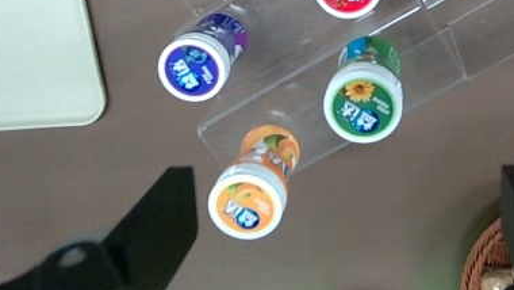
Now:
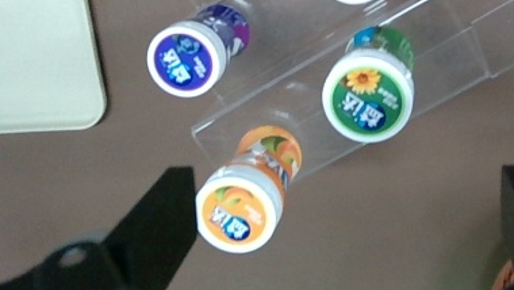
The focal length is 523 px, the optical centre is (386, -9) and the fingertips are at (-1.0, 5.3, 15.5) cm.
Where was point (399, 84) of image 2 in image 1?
[391, 93]
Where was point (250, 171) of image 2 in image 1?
[258, 168]
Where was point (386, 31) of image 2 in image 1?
[375, 42]
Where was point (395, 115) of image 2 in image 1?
[387, 120]
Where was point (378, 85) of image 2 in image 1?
[372, 94]
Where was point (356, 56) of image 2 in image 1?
[352, 69]
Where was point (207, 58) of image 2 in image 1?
[214, 67]
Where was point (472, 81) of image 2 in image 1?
[452, 83]
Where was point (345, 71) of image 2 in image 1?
[344, 82]
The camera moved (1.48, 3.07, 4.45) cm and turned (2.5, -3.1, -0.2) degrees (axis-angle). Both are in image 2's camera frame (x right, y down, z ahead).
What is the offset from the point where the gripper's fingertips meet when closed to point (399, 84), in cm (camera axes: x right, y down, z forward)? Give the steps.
In image 1: (391, 93)
Lens distortion: small
Corrected for the turn = (391, 93) rotated by (-2.5, 3.1, 0.2) degrees = (419, 117)
Disparity in y = 117 - 84 = 33 px
Pixels from centre = 117 - (-9) = 126 px
Depth = (focal length × move down - pixels from centre × move ahead) / disparity = (523 × 3.07 - 126 × 4.45) / 33 = (1605.61 - 560.7) / 33 = 1044.91 / 33 = 31.7 cm
Right of the camera = (x - centre x) × depth / focal length = (399 - 386) × 31.7 / 523 = 0.8 cm
Down from the camera = (y - centre y) × depth / focal length = (84 - (-9)) × 31.7 / 523 = 5.6 cm
Offset = (right, down, depth) - fingertips = (0.8, 5.6, 31.7) - (-1.0, 5.3, 15.5) = (1.8, 0.3, 16.2) cm
Is that point where the fingertips would close? no
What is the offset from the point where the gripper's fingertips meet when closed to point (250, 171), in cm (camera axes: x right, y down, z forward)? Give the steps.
In image 1: (258, 168)
Lens distortion: small
Corrected for the turn = (258, 168) rotated by (-2.5, 3.1, 0.2) degrees = (285, 191)
Disparity in x = 285 - 250 = 35 px
Pixels from centre = 285 - 386 = -101 px
Depth = (focal length × move right - pixels from centre × move ahead) / disparity = (523 × 1.48 - (-101) × 4.45) / 35 = (774.04 - (-449.45)) / 35 = 1223.49 / 35 = 35.0 cm
Right of the camera = (x - centre x) × depth / focal length = (250 - 386) × 35.0 / 523 = -9.1 cm
Down from the camera = (y - centre y) × depth / focal length = (171 - (-9)) × 35.0 / 523 = 12.0 cm
Offset = (right, down, depth) - fingertips = (-9.1, 12.0, 35.0) - (-1.0, 5.3, 15.5) = (-8.1, 6.7, 19.5) cm
Is that point where the fingertips would close? no
